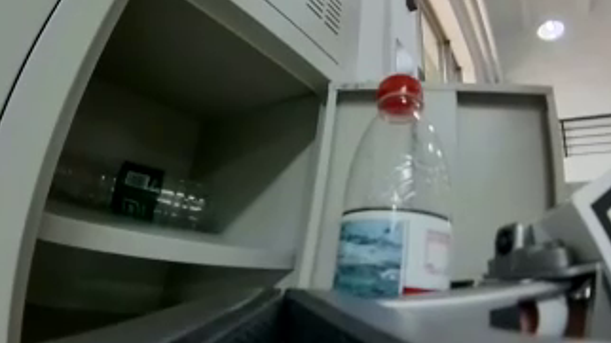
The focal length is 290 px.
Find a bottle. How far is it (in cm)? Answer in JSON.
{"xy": [393, 247], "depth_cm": 12.8}
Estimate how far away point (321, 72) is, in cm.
32.5
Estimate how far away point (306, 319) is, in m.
0.091
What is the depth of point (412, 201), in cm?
13.7
